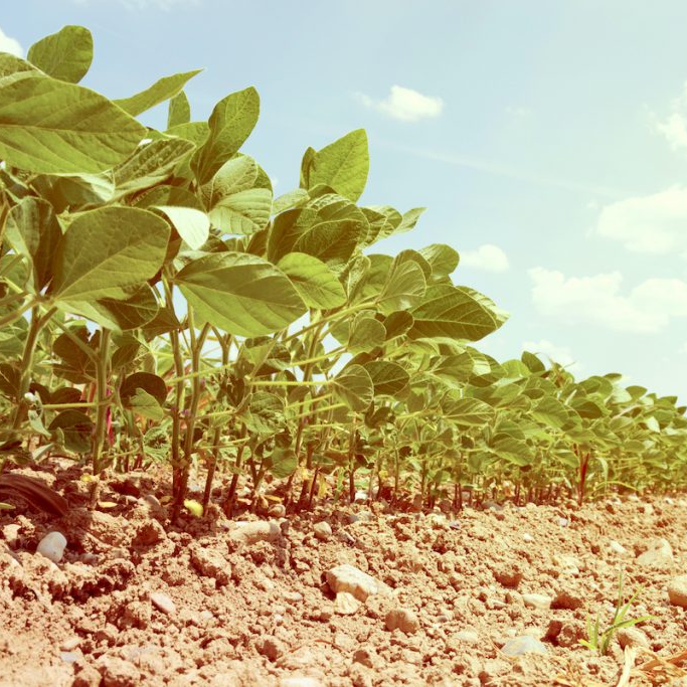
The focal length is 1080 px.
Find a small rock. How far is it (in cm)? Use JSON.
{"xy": [355, 582], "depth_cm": 80.8}
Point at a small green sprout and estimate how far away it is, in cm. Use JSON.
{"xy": [615, 626], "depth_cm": 76.2}
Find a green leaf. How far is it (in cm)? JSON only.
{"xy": [44, 124], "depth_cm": 51.2}
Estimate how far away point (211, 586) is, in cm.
73.1
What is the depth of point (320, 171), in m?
0.808
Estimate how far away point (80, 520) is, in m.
0.738
